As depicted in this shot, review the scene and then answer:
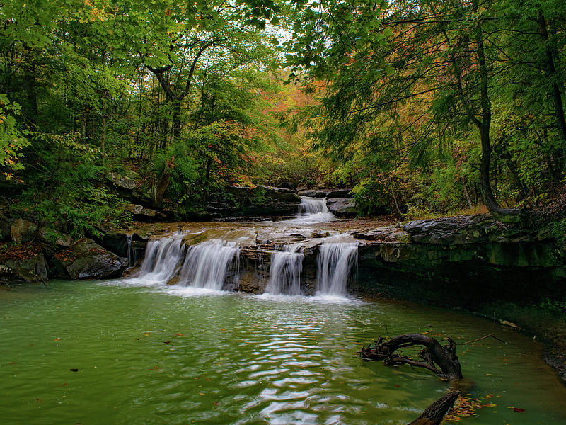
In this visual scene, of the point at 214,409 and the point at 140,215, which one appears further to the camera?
the point at 140,215

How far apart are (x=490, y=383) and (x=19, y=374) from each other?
5.39m

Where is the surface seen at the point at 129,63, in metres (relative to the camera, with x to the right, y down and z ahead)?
(-7.03, -6.83, 13.50)

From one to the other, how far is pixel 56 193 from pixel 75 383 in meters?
9.41

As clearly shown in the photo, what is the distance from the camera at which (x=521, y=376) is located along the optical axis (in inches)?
148

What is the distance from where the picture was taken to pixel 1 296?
7174 millimetres

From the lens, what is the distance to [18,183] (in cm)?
968

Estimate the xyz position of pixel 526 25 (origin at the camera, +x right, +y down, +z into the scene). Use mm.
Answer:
(3757, -2877, 4652)

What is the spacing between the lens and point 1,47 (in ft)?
31.3

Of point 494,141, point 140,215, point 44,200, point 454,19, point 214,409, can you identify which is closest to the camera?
point 214,409

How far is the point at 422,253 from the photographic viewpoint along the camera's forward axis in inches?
293

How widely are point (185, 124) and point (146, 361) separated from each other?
582 inches

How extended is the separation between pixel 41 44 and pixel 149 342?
6910 millimetres

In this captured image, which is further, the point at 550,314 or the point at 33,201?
the point at 33,201

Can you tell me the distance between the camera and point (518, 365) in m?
4.14

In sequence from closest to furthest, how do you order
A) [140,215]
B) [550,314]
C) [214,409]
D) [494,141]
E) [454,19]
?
1. [214,409]
2. [454,19]
3. [550,314]
4. [494,141]
5. [140,215]

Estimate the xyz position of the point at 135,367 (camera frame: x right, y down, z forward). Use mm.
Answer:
(-1820, 1904, 3631)

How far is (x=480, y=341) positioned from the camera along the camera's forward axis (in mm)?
5051

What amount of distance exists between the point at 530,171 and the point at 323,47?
212 inches

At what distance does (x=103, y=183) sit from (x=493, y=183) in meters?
15.2

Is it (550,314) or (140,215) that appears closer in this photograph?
(550,314)

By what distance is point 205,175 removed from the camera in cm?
1714

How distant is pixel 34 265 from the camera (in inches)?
366
